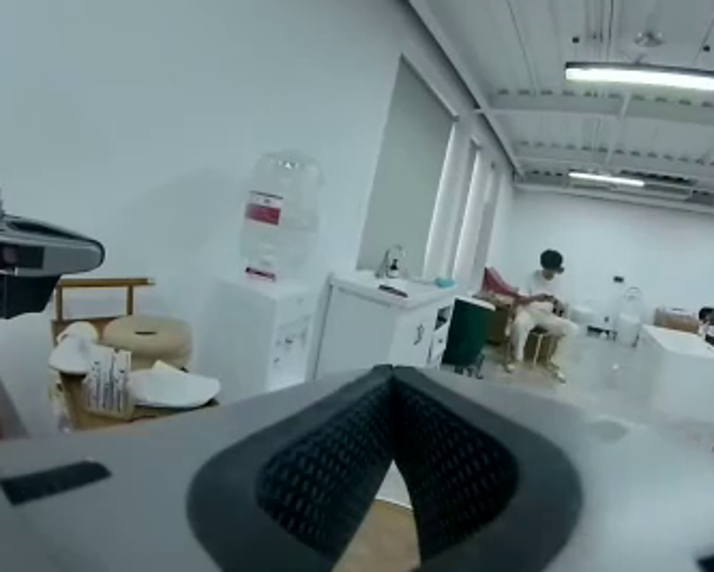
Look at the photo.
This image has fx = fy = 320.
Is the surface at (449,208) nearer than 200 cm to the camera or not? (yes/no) No
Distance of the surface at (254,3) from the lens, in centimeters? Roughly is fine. 107 cm
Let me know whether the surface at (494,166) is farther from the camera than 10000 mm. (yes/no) No
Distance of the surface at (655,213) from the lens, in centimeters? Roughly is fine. 383 cm
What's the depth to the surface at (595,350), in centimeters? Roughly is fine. 402 cm
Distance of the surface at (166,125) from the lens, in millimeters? 1027 mm
